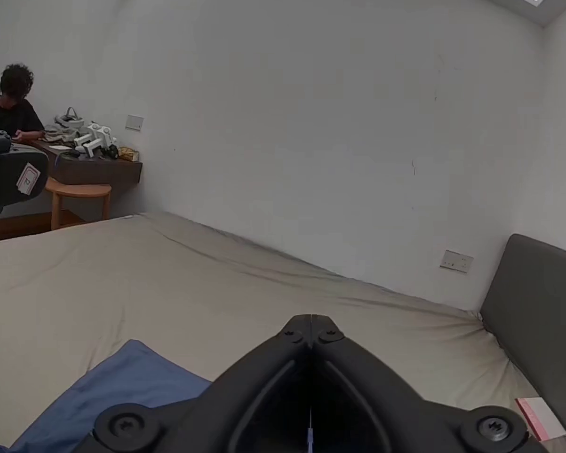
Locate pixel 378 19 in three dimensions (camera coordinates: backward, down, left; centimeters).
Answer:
(-111.0, -114.0, -49.9)

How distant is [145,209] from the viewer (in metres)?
1.700

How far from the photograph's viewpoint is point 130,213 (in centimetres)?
175.1

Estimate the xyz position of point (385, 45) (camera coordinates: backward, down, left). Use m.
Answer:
(-1.130, -0.967, -0.529)

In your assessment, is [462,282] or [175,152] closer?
[462,282]

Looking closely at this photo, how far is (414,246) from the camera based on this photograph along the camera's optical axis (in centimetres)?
127.0

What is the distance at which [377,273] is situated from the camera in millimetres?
1346

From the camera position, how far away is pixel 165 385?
485 millimetres

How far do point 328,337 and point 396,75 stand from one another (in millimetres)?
1454

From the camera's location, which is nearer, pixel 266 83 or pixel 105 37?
pixel 266 83

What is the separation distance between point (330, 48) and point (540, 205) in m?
1.491

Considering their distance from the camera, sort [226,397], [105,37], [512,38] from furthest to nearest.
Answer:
[105,37], [512,38], [226,397]

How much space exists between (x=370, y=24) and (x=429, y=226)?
1.163 metres

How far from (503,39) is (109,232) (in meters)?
2.350

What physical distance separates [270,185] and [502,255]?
1.339 metres

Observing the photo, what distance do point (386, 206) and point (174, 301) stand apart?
41.46 inches

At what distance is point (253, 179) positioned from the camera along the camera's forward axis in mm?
1446

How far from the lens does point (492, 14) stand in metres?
0.885

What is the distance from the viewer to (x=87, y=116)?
5.882 feet

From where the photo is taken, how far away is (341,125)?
4.176ft

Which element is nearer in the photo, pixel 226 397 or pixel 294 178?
pixel 226 397

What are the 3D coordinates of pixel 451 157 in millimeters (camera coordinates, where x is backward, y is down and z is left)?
(-1142, -344, -854)

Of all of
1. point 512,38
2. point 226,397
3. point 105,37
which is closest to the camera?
point 226,397
